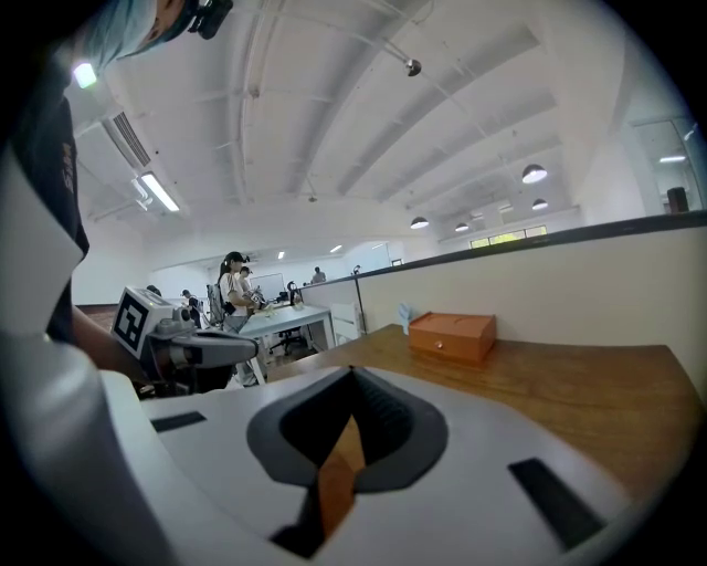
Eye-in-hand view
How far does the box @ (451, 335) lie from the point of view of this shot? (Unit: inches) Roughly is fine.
approx. 16 inches

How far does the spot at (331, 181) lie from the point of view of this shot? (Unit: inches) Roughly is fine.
approx. 151 inches

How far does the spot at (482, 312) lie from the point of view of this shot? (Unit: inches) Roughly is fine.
approx. 17 inches

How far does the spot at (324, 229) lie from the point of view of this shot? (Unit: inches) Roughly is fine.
approx. 171 inches

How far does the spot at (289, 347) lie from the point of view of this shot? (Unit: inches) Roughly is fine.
approx. 105 inches

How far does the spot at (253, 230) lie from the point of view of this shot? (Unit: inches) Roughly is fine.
approx. 142 inches

